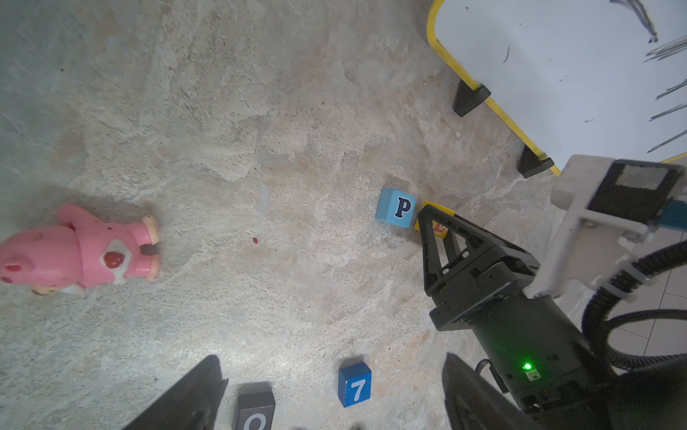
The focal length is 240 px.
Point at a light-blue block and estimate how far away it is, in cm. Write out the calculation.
Location: (394, 208)
Opposite edges: (378, 202), (413, 211)
Span in the image = sqrt((413 - 378)^2 + (211 - 202)^2) = 36 px
Physical span: about 3.3 cm
Distance from the camera = focal length * physical span / span in the image = 240 * 3.3 / 36 = 22.0 cm
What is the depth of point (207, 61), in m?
0.157
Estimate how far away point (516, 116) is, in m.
0.250
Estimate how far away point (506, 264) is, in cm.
18.1
